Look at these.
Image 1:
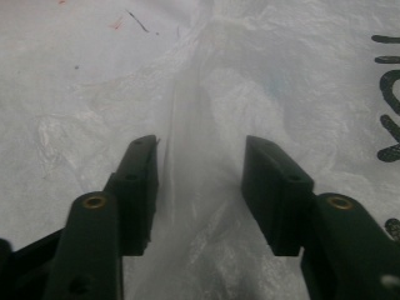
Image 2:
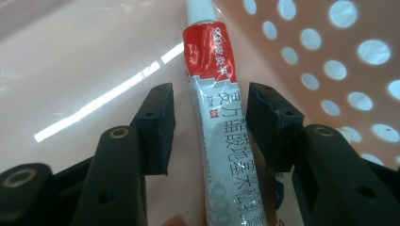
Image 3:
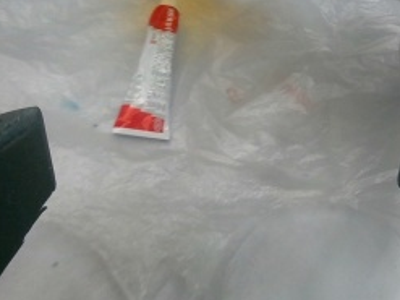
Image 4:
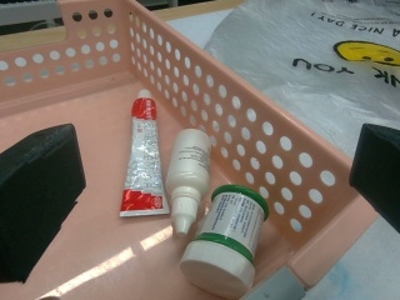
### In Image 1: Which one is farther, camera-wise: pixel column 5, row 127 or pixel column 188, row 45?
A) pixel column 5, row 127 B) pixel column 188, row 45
B)

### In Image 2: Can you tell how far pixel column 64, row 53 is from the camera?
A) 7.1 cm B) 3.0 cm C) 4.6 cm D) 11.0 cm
D)

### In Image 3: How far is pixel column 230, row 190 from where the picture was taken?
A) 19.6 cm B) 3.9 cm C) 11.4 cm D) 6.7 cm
A)

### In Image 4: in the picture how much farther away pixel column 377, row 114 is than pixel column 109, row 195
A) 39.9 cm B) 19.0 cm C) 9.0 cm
C)

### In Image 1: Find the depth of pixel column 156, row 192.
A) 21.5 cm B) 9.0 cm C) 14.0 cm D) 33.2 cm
B)

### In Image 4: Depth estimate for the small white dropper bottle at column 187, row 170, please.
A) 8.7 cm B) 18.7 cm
B)

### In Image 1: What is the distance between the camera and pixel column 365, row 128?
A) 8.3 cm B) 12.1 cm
B)

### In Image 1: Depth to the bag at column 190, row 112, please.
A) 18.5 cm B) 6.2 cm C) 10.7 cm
C)

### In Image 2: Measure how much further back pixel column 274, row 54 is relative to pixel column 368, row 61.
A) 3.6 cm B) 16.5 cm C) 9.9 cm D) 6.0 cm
A)

